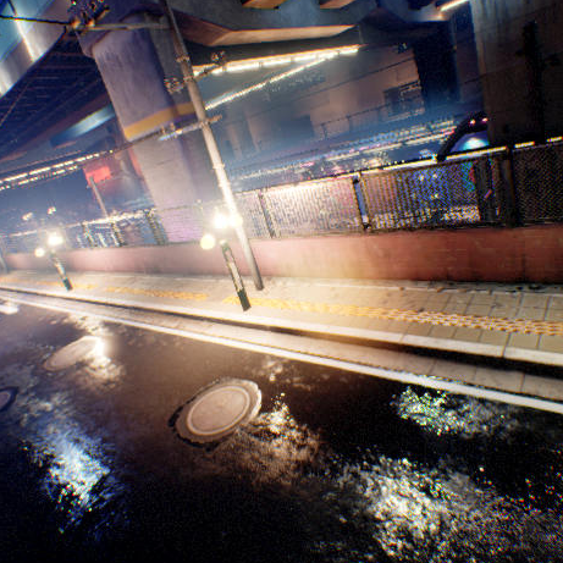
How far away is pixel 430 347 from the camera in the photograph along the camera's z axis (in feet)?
19.6

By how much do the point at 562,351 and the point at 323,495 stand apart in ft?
11.4

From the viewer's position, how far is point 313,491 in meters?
4.63

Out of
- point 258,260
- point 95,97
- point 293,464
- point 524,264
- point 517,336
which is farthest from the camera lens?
point 95,97

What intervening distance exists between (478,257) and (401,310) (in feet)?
5.24

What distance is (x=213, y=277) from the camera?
38.0 ft

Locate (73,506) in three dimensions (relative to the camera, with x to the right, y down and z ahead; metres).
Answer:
(-2.80, 2.99, 5.38)

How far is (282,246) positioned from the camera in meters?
9.49

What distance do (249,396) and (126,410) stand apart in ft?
7.76

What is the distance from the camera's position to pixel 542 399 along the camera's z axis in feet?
16.0

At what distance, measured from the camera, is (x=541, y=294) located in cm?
636

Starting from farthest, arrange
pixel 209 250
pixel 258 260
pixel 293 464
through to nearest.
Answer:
pixel 209 250 → pixel 258 260 → pixel 293 464

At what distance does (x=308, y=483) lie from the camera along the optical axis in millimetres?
4737

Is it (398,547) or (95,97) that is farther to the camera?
(95,97)

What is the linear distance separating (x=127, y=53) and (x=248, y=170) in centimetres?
1617

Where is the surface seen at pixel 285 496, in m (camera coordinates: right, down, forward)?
(0.02, 2.41, 4.66)

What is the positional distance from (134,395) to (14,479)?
212cm

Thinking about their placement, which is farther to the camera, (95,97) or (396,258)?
(95,97)

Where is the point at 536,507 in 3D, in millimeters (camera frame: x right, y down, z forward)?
(2302, 2027, 3876)

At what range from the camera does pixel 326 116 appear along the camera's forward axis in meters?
53.8

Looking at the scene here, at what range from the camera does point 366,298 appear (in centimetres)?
783

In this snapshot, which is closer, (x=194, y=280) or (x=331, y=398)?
(x=331, y=398)

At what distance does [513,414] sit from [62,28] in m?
18.5
